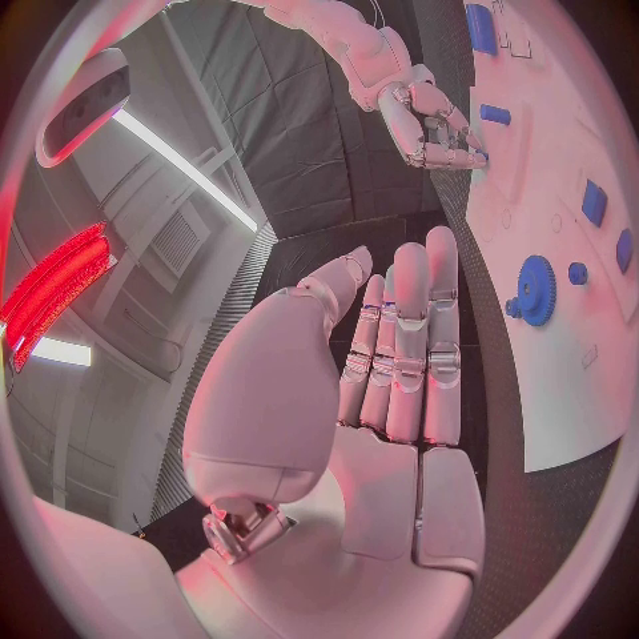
1. Guess how far the spot at pixel x=244, y=132 is from the lens. Answer in cm. Roughly is fine. Leave out the unit.
88
2. The spot at pixel x=213, y=272 or the spot at pixel x=298, y=254: which one is nearer the camera?
spot at pixel x=298, y=254
3. how much further back is the spot at pixel x=342, y=236 compared to the spot at pixel x=388, y=172
Answer in cm. Roughly is fine. Leave out the unit.
28
4. Between the spot at pixel x=216, y=160 and the spot at pixel x=167, y=344, which is further from where the shot was taken?
spot at pixel x=216, y=160
5. What is the distance between the spot at pixel x=167, y=344 and the spot at pixel x=216, y=160, measured point to point in cm? Roughly is fine. Leave out the unit.
161
6. Please compute the straight-line distance between the spot at pixel x=298, y=254 and the spot at pixel x=388, y=172. Answer in cm. Roughly is fine. Leave out the unit.
75
